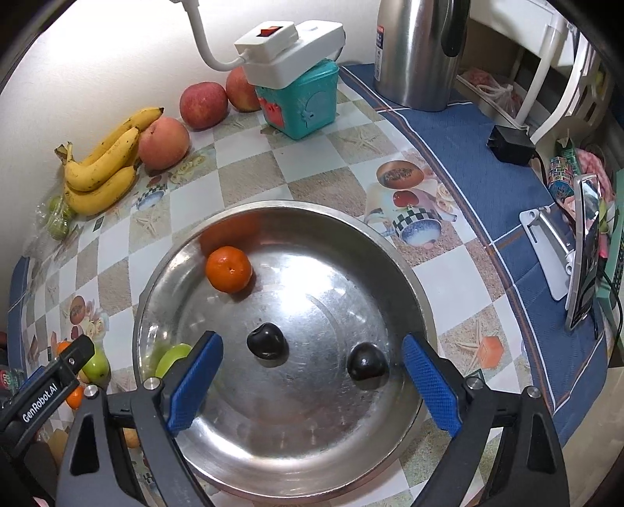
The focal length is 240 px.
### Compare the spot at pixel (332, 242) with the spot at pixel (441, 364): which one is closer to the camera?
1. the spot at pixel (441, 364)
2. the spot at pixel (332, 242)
1

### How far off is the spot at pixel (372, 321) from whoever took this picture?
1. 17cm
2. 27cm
1

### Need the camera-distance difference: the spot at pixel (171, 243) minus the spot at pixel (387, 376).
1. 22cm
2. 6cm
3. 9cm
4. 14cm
2

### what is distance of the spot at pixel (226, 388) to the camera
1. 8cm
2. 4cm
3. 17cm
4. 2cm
3

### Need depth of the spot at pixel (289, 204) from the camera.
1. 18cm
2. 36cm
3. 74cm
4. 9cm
1

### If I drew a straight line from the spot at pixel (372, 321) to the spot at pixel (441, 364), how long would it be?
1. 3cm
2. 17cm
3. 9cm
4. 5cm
3

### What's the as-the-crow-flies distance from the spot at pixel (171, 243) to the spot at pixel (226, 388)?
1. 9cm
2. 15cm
2

